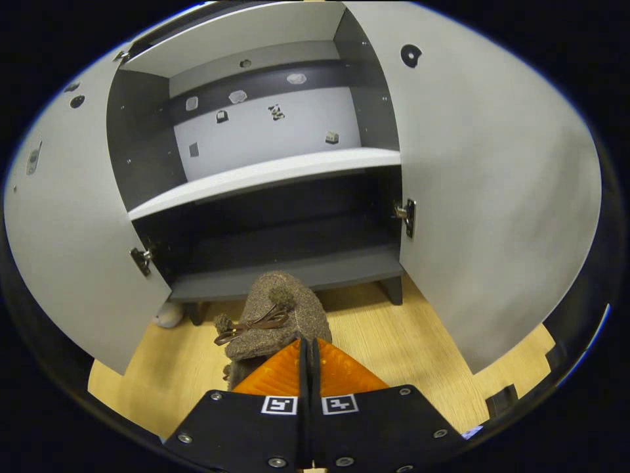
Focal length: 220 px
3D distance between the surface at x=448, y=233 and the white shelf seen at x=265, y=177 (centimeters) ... 25
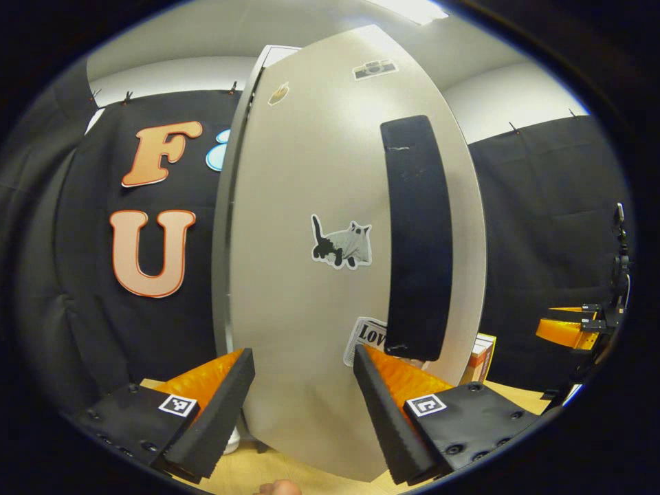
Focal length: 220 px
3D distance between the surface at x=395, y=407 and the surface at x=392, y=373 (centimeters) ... 3
